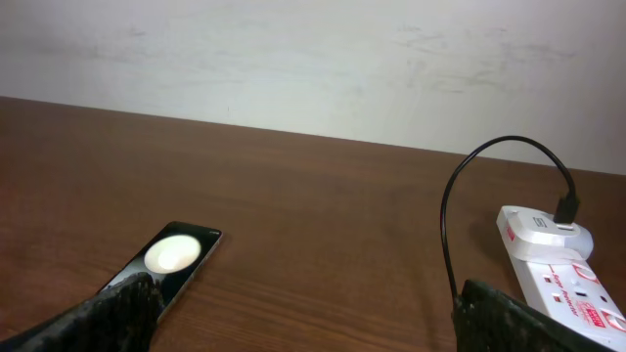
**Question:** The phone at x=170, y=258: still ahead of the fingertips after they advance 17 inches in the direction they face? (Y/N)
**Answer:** N

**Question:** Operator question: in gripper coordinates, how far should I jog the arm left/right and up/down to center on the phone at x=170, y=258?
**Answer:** Shift 14.6 centimeters to the left and 14.4 centimeters down.

